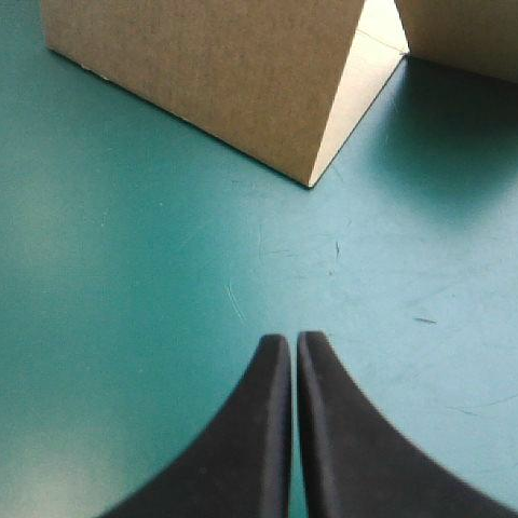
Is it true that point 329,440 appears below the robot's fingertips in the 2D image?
Yes.
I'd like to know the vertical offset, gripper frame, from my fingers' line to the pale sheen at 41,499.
Shift 101 millimetres down to line up.
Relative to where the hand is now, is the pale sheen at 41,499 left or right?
I'm going with left.
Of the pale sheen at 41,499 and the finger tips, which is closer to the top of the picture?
The finger tips are nearer the top of the picture than the pale sheen at 41,499.
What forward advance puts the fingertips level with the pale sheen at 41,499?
It's 60 millimetres.
